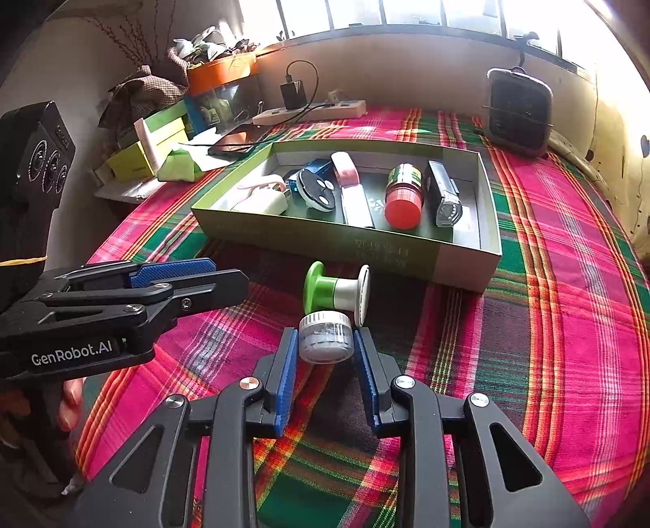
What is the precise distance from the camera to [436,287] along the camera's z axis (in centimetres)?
14.6

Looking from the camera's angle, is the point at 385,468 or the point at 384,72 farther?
the point at 384,72

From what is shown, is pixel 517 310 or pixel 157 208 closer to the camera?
pixel 517 310

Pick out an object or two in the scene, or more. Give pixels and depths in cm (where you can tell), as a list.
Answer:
- shallow green box (325, 240): 15.9 cm
- black light (445, 193): 16.2 cm
- small clear jar (325, 341)
- red-capped jar (402, 199): 16.2 cm

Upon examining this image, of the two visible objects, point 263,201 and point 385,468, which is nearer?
point 385,468

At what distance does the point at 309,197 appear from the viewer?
198mm

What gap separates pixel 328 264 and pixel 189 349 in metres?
0.114

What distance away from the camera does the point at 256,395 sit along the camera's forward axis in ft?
0.241

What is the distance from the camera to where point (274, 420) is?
0.066 m

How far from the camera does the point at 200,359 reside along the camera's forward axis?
0.139m

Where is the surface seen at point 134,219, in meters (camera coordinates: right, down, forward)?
(-0.307, -0.086, 0.314)

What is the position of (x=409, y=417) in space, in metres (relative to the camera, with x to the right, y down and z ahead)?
(0.026, 0.044, 0.063)

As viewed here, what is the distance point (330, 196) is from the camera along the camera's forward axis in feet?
0.693

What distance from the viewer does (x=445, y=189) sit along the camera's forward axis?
0.542 feet

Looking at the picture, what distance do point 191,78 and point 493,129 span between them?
0.688 meters

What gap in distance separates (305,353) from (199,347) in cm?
8.3

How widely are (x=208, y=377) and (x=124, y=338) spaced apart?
84 mm

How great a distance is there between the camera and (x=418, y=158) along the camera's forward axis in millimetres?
222
